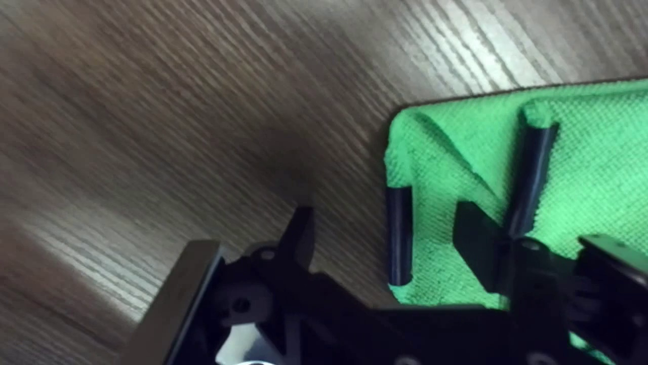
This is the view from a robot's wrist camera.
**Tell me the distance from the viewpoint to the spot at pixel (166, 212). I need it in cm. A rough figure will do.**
15 centimetres from the camera.

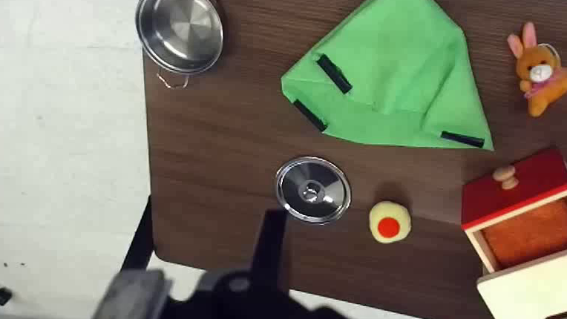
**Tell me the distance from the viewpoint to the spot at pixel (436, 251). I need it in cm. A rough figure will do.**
67 centimetres from the camera.

